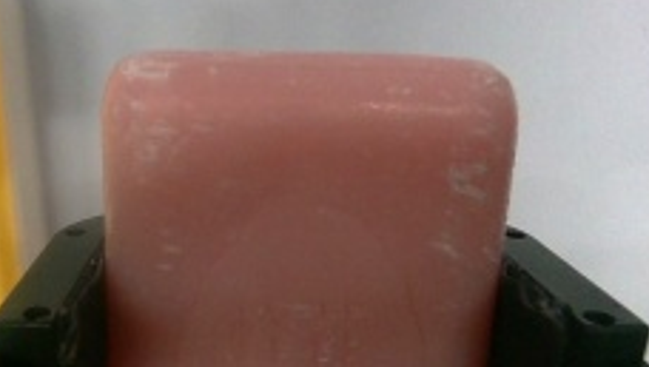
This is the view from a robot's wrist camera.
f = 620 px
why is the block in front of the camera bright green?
It's not green, it's pink.
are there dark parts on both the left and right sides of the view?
Yes, on both sides.
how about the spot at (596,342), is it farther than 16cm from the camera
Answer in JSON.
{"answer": false}
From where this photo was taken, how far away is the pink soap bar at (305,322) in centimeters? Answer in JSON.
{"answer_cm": 7.6}
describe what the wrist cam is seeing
A pink block with rounded corners and pale scuff marks fills the middle of the view, with black gripper parts on either side. Behind it is a plain light grey surface, and a yellow strip runs along the left edge.
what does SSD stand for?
Solid-state drive
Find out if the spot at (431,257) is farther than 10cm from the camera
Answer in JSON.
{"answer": false}
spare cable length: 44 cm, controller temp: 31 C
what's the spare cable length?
44 cm
